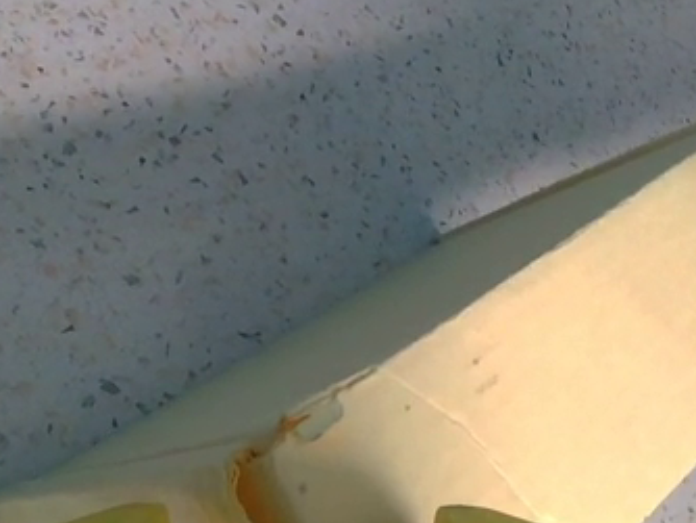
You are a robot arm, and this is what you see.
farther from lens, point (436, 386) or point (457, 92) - Point (457, 92)
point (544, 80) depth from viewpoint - 32.0 centimetres
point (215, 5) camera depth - 23.1 centimetres
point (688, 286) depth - 14.4 centimetres
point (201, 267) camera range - 20.5 centimetres
